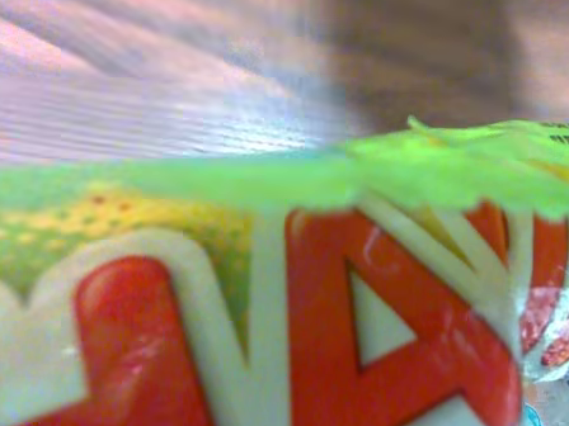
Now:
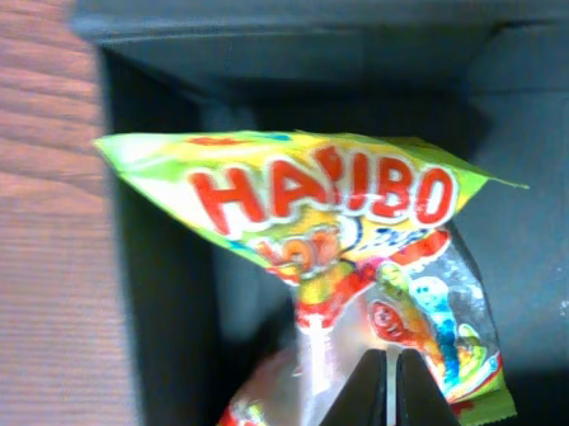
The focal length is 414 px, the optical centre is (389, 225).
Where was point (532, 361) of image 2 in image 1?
out of view
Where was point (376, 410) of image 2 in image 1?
on the gripper
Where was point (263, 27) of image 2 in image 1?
out of view
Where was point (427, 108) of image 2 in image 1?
out of view
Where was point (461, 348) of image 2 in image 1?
out of view
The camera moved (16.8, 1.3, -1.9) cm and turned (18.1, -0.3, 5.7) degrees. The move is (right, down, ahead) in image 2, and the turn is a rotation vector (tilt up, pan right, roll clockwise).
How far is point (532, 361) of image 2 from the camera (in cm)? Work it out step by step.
Same point in image 1: out of view, so can't triangulate
Depth: about 21.1 cm
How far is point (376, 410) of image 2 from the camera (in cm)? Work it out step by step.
Same point in image 1: it moves with the camera, so can't triangulate
Depth: about 6.8 cm
